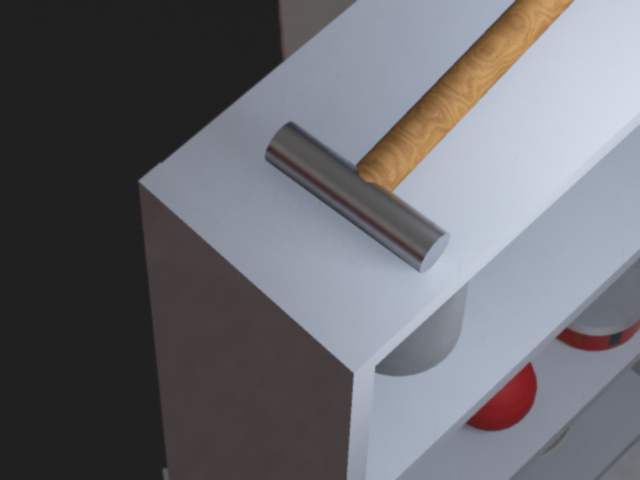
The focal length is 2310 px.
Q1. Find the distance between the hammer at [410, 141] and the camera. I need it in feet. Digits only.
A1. 4.2

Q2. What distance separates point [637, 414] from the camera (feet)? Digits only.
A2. 6.4

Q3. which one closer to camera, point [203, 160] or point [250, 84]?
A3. point [203, 160]

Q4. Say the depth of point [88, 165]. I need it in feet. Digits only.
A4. 9.5

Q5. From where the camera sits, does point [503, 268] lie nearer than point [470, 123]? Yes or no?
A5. no

